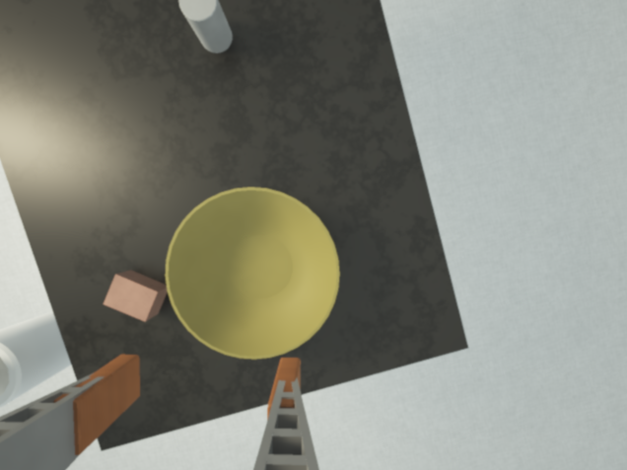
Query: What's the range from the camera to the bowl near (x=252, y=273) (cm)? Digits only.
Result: 32.9
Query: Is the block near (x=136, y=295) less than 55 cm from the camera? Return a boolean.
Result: True
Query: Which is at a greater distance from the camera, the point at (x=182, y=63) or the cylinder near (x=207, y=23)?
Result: point at (x=182, y=63)
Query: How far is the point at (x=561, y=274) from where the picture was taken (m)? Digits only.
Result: 1.108
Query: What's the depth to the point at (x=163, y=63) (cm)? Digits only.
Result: 31.8
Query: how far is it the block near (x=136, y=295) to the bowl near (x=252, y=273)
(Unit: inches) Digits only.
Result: 5.3
